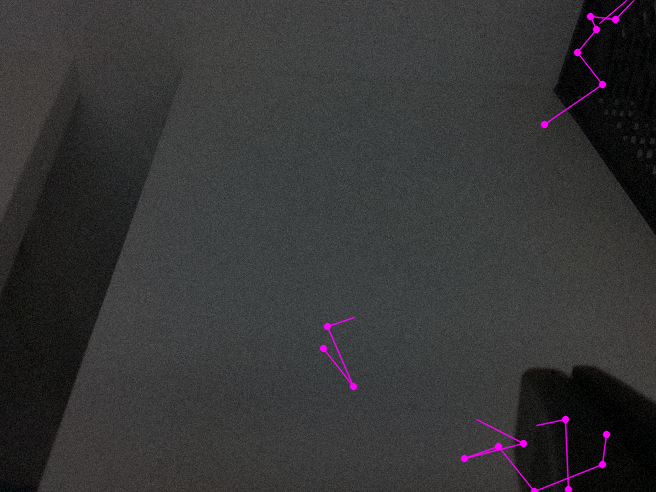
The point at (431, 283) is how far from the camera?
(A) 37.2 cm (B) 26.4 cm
A
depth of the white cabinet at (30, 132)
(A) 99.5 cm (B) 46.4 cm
B
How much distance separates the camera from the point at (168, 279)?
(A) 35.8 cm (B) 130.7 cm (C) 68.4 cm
A
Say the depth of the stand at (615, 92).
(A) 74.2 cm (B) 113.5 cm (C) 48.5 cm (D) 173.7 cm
C
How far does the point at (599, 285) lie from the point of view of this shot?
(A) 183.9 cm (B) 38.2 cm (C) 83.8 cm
B
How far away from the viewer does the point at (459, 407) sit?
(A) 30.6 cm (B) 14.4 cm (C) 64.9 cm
A
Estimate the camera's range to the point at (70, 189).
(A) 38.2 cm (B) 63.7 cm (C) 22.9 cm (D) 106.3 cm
B
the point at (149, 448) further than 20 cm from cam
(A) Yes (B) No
A
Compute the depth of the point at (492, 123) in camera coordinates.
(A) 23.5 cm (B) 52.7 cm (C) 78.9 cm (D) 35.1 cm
B
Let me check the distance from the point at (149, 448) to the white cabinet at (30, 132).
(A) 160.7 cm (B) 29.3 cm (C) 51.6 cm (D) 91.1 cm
B
